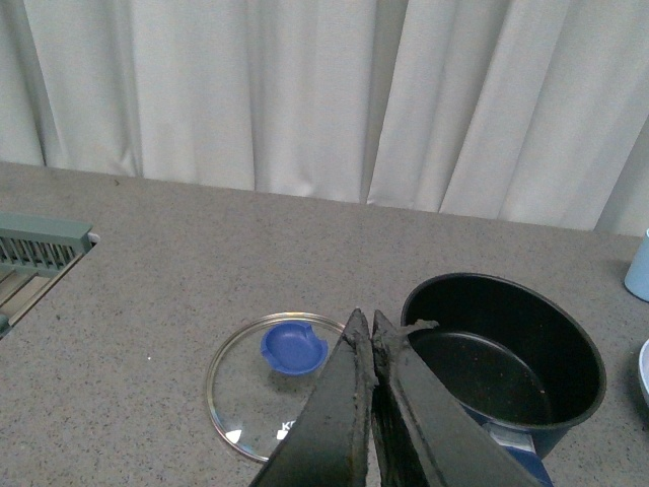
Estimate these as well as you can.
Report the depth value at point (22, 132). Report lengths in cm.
69.2 cm, roughly.
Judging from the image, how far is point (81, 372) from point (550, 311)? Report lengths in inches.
About 17.8 in, straight-line.
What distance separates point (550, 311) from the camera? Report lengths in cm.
Approximately 38.4 cm.
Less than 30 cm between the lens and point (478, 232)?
No
